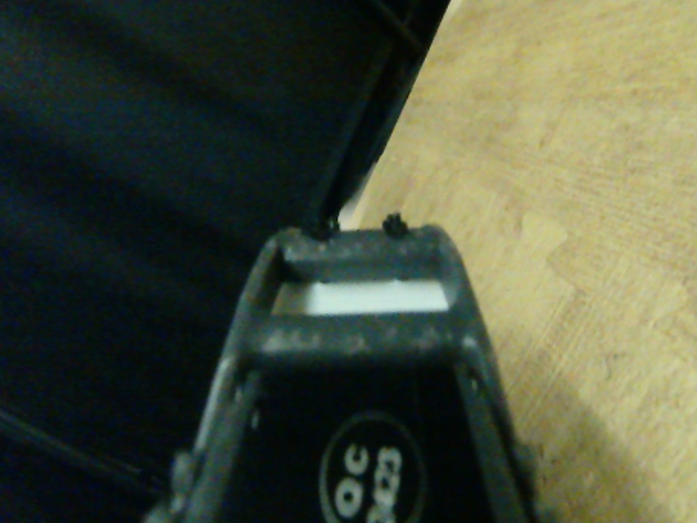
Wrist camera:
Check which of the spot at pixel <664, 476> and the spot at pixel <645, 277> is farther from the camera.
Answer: the spot at pixel <645, 277>
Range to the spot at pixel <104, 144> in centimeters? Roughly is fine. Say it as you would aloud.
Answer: sixty-eight centimetres
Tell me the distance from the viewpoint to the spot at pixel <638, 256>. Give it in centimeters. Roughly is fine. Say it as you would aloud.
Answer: nineteen centimetres
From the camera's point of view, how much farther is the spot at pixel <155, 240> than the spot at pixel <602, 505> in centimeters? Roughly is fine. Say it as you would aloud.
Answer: fifty-seven centimetres
